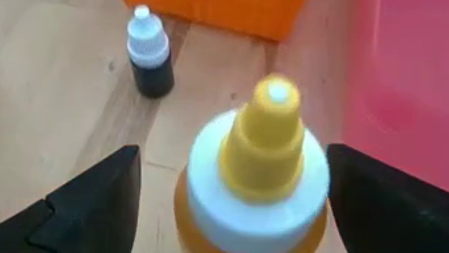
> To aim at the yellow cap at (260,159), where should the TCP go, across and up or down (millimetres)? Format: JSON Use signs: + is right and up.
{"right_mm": 2, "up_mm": 17}
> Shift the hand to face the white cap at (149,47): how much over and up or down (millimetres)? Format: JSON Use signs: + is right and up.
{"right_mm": -28, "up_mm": 10}
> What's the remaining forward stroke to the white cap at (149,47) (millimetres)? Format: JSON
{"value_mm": 75}
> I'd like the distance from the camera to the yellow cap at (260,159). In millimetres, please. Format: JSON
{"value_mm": 77}
